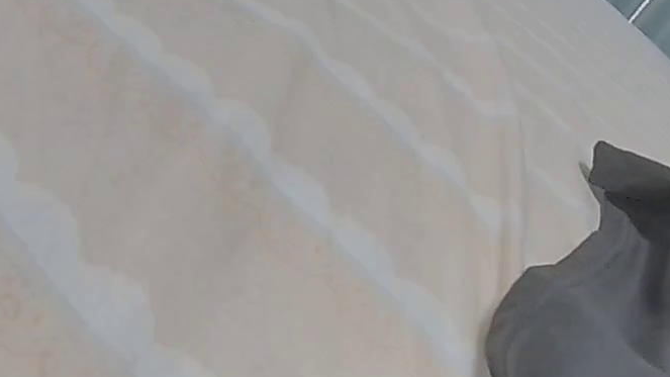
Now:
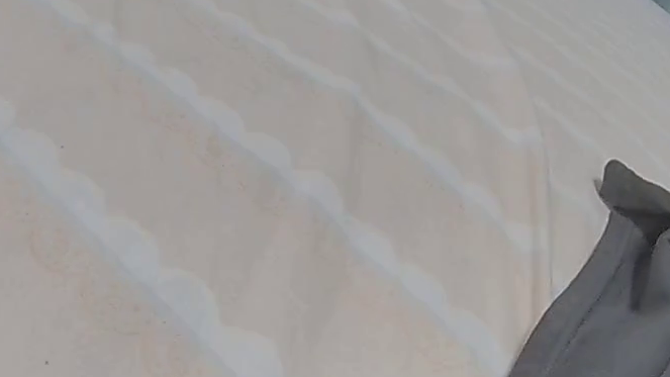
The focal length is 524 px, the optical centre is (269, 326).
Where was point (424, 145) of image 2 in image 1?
[381, 98]
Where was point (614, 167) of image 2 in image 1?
[603, 148]
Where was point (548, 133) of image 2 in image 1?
[525, 113]
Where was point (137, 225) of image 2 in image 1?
out of view
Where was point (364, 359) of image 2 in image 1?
[270, 324]
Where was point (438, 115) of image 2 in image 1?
[400, 73]
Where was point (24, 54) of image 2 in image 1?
out of view
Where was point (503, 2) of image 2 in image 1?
out of view
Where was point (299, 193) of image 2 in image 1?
[215, 122]
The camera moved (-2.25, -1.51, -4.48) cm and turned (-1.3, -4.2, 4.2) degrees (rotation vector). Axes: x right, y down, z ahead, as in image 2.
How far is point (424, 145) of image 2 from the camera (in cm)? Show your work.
Same point in image 1: (381, 98)
Lens distortion: too large to triangulate
Estimated depth ≈ 25.1 cm
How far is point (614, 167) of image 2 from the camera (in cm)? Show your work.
Same point in image 1: (603, 148)
Lens distortion: too large to triangulate
Estimated depth ≈ 27.6 cm
